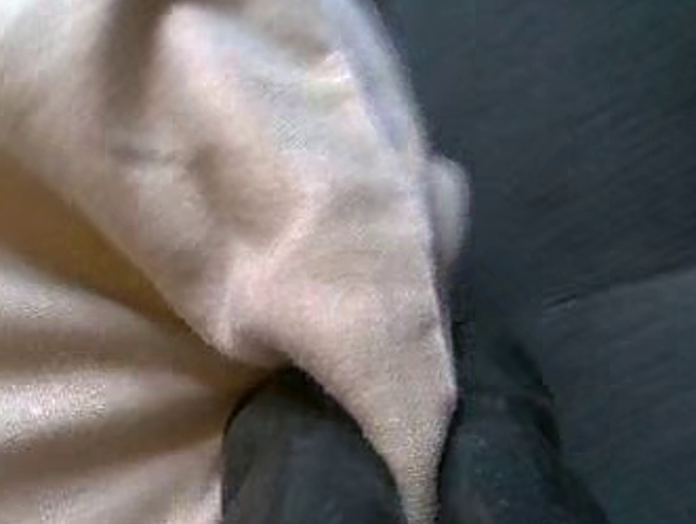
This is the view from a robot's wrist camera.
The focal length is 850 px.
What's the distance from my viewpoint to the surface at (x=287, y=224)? 7.3 centimeters.
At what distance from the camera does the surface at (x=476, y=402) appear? 6.6 centimeters.
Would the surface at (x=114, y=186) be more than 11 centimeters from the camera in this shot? No.
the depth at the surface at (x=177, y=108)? 7.7 centimeters.
